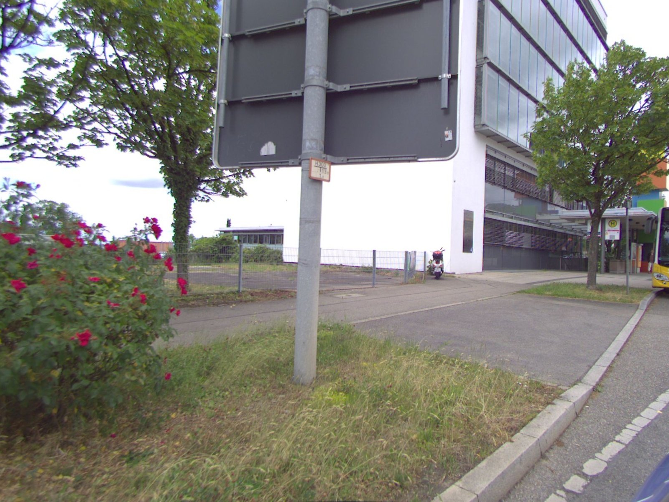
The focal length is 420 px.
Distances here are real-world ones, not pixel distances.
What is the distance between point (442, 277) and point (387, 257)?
5.91 m

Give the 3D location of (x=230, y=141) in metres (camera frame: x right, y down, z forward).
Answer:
(-1.19, -1.21, 4.80)

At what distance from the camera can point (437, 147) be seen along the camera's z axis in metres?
3.92

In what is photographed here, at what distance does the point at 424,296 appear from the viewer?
1096 centimetres

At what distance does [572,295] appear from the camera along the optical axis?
1195cm

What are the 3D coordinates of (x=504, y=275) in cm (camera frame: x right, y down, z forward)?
(736, 103, 1770)

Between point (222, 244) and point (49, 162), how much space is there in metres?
3.53

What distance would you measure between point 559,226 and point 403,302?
30843 mm

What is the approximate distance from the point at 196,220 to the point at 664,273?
14.7 m

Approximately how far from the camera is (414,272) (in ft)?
61.0

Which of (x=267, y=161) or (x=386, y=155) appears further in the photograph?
(x=267, y=161)

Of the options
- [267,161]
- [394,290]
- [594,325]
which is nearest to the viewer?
[267,161]

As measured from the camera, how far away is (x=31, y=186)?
307cm

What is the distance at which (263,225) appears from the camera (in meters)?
57.3

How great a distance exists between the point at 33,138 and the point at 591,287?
609 inches

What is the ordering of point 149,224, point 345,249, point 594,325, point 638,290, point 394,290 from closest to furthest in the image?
1. point 149,224
2. point 594,325
3. point 394,290
4. point 638,290
5. point 345,249

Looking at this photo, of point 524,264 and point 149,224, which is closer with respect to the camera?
point 149,224

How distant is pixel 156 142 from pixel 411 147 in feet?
24.7

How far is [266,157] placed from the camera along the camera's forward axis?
181 inches

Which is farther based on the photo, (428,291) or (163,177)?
(428,291)

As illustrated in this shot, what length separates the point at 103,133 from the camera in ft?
27.2

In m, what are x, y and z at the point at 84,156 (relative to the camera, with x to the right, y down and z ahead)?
(-4.85, -1.77, 8.22)

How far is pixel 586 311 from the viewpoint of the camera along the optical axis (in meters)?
9.32
